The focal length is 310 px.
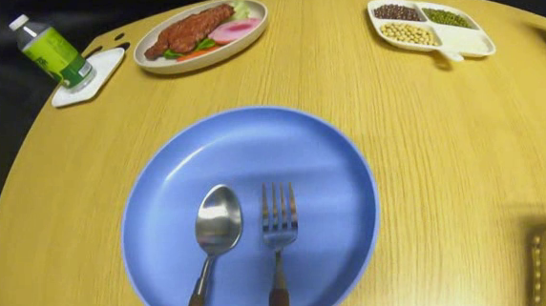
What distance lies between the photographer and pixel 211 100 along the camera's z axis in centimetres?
35.8

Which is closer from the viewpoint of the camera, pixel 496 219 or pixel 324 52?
pixel 496 219

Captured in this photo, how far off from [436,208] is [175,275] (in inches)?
8.69

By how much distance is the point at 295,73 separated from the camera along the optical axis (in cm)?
35.3

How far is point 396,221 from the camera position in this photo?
0.224 meters

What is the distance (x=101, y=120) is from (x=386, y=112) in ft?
1.194

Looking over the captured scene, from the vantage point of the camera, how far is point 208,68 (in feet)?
1.324

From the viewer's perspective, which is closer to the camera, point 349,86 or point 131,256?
point 131,256

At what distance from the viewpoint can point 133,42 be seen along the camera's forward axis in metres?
0.546

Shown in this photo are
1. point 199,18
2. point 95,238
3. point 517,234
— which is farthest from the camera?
point 199,18

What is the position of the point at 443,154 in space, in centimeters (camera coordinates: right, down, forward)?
(14.9, -0.6, 25.0)

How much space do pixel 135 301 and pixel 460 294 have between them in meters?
0.273

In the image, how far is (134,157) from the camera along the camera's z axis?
33.3cm

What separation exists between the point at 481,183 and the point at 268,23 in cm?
38.8

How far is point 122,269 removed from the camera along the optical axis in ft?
0.821

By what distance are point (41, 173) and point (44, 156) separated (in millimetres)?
37

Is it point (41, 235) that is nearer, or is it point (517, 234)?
point (517, 234)

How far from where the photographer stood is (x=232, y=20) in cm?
45.9

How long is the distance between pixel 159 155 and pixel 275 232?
0.134 meters

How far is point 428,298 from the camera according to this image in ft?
0.593

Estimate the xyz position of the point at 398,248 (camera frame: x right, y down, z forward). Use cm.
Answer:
(9.5, 7.8, 21.0)

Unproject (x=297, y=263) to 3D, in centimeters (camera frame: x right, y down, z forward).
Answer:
(1.8, 9.1, 21.2)

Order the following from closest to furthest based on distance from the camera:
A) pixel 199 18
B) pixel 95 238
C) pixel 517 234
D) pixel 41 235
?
1. pixel 517 234
2. pixel 95 238
3. pixel 41 235
4. pixel 199 18
